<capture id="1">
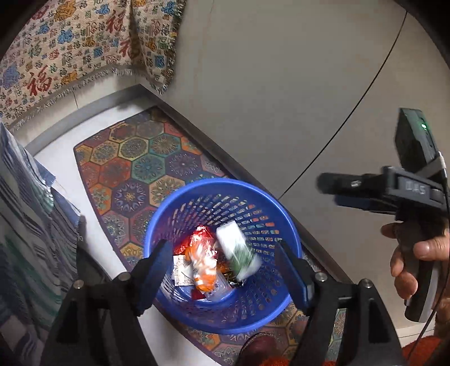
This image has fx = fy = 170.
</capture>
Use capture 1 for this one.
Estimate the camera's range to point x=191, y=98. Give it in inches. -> 20.3
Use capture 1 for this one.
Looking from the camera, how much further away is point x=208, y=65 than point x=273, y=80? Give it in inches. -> 3.3
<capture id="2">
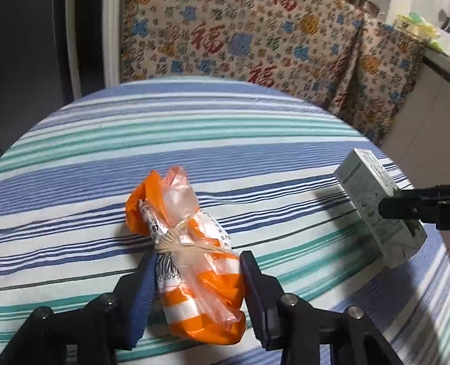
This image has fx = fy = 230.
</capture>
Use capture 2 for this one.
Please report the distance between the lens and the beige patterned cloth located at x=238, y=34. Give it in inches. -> 27.6
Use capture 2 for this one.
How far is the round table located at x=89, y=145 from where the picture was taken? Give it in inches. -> 8.3
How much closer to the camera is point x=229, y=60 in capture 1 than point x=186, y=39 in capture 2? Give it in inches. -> 13.5
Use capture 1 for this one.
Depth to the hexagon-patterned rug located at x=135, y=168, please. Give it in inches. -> 22.0
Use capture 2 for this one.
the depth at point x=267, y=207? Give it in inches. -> 8.1
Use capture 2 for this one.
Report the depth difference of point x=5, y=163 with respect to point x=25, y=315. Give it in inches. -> 3.1
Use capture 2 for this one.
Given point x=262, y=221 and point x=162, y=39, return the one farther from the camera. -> point x=162, y=39
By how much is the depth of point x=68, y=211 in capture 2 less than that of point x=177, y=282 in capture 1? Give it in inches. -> 8.1
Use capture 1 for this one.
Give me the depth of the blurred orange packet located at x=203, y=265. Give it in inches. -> 14.0
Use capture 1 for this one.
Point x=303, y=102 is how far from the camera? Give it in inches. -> 11.2
